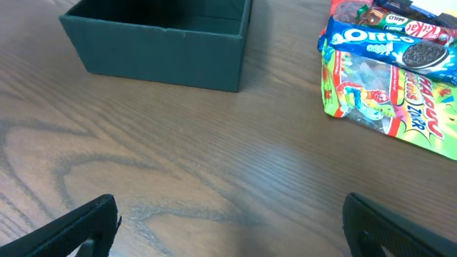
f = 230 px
To reach the box at (164, 49), how far do I go left or right, up or down, forward or back?
Left: 70 mm, then up: 43 mm, then forward: 197 mm.
does the Oreo pack at (400, 46) fall within 500 mm of gripper tips
Yes.
